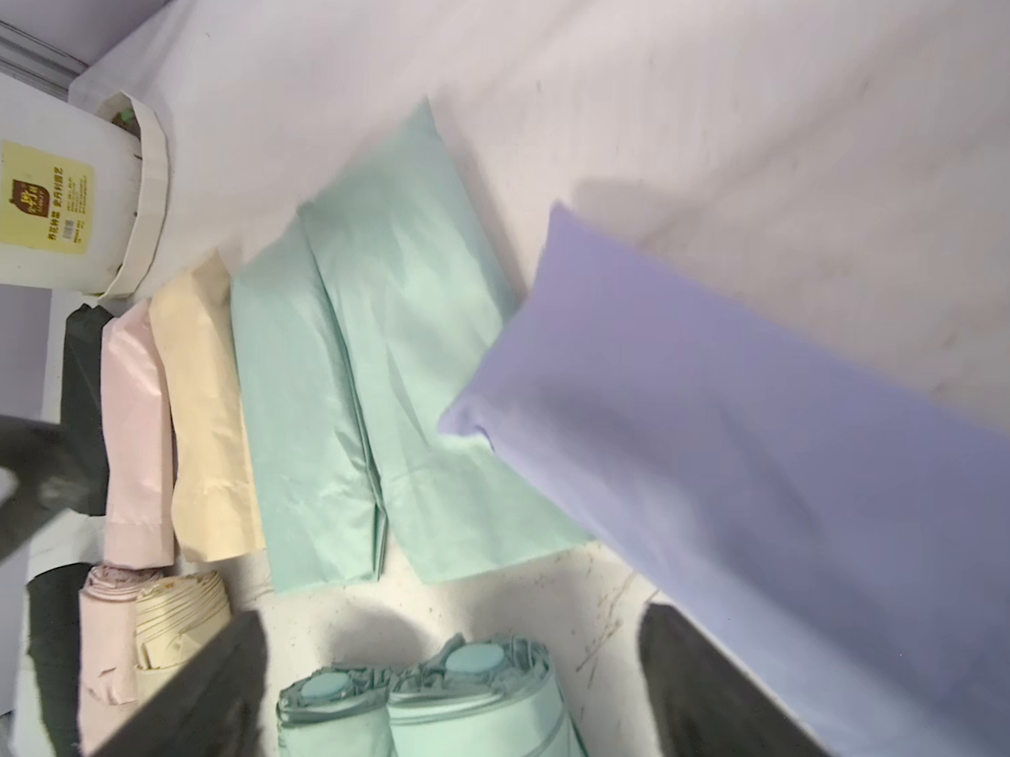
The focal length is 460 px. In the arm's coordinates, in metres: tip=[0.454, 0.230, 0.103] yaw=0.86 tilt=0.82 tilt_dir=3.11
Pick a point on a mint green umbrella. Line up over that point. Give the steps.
Mint green umbrella: at (484, 729)
Going straight down, the gripper lands at: (586, 555)
Error right in the picture ≈ -0.018 m
Error up in the picture ≈ -0.040 m
Picture right, in the arm's axes = (cos(yaw), sin(yaw)) = (cos(0.86), sin(0.86)) = (0.652, 0.758)
Picture up, in the arm's axes = (-sin(yaw), cos(yaw)) = (-0.758, 0.652)
Move = error right × picture right + error up × picture up = -0.018 × (0.652, 0.758) + (-0.040) × (-0.758, 0.652) = (0.019, -0.040) m
Target = tip + move = (0.454, 0.230) + (0.019, -0.040) = (0.473, 0.190) m
Length of the move = √(0.019² + (-0.040)²) = 0.044 m
Lined up already (within 0.02 m)? 0.044 ≥ 0.02, so no
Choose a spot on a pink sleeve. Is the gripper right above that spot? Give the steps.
Pink sleeve: at (133, 387)
Going straight down, the gripper lands at: (586, 555)
Error right in the picture ≈ -0.317 m
Error up in the picture ≈ 0.071 m
Picture right, in the arm's axes = (cos(yaw), sin(yaw)) = (cos(0.86), sin(0.86)) = (0.652, 0.758)
Picture up, in the arm's axes = (-sin(yaw), cos(yaw)) = (-0.758, 0.652)
Move = error right × picture right + error up × picture up = -0.317 × (0.652, 0.758) + 0.071 × (-0.758, 0.652) = (-0.261, -0.194) m
Target = tip + move = (0.454, 0.230) + (-0.261, -0.194) = (0.193, 0.036) m
Length of the move = √((-0.261)² + (-0.194)²) = 0.325 m
Lined up (within 0.02 m)? 0.325 ≥ 0.02, so no
